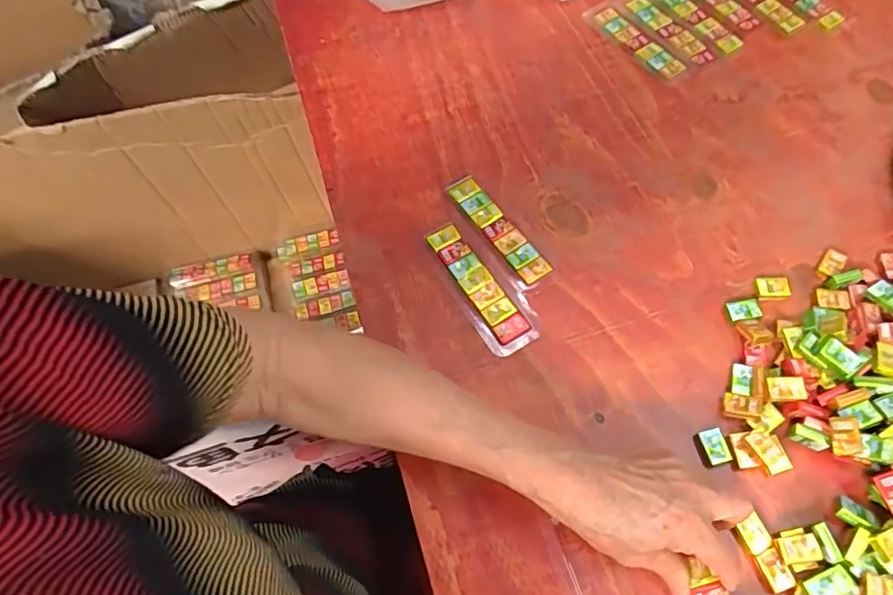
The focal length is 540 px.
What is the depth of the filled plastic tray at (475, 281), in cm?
43.5
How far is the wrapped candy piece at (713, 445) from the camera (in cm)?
38.1
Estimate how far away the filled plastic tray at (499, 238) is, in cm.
45.6
